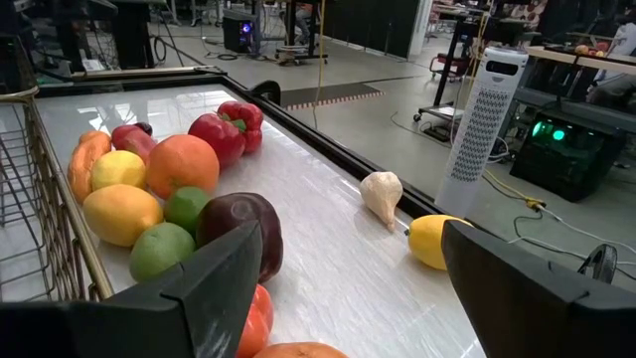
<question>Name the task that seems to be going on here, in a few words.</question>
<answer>Sorting or picking up produce</answer>
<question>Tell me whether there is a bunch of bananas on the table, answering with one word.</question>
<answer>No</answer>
<question>Give me the depth of the spot at pixel column 118, row 134.</question>
<answer>about 1.3 feet</answer>
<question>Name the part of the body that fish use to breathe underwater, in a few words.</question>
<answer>Their gills</answer>
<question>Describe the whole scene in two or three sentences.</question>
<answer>A dark two-fingered gripper reaches over a white table holding colorful fruits and vegetables, most of them clustered near a wire basket on the left. A pale bulb-shaped item and a yellow item sit apart on the right side of the table. Behind it is a workshop-like room with a grey floor, cables, a tall white tower-shaped device and a computer case with glowing green lights.</answer>
<question>The spot at pixel column 490, row 161 and the produce @ column 181, row 164: which one is nearer to the camera?</question>
<answer>the produce @ column 181, row 164</answer>
<question>Tell me which of the spot at pixel column 171, row 53 and the spot at pixel column 610, row 186 is more distant from the lens.</question>
<answer>the spot at pixel column 171, row 53</answer>
<question>Quick one: depth of the spot at pixel column 550, row 308?</question>
<answer>about 0.2 feet</answer>
